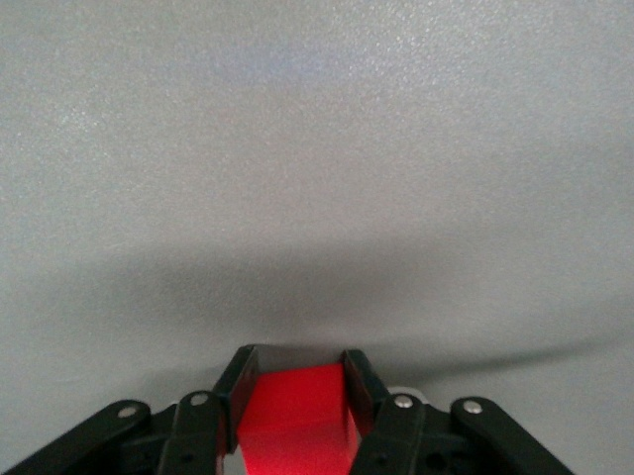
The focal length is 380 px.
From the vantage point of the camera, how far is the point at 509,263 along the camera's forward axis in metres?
0.139

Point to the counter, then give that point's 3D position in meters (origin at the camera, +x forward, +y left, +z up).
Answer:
[317,148], at (0.136, 0.001, 0.032)

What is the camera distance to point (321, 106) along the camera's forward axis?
13.3 centimetres

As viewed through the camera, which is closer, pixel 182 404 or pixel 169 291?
pixel 182 404

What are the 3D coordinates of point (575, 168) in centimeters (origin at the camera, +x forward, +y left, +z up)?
(13.2, -8.9, 2.4)

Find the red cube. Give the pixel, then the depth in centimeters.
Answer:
(297, 417), 12.5 centimeters

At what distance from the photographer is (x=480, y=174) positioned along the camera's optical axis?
134 mm

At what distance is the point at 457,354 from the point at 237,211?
0.329 ft

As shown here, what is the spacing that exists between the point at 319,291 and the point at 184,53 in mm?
98

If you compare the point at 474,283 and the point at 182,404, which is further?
the point at 474,283

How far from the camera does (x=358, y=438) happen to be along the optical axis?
3.56 inches

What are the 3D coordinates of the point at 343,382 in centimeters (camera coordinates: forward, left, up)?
(14.1, -0.9, -5.3)

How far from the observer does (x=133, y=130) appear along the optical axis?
13.9 centimetres

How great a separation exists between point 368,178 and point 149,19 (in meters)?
0.094

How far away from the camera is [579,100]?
128 millimetres

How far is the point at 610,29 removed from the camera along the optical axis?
12.3 cm

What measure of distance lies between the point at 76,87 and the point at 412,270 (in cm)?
13.9

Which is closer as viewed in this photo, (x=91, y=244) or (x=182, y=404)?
(x=182, y=404)

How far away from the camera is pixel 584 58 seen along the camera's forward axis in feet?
0.410
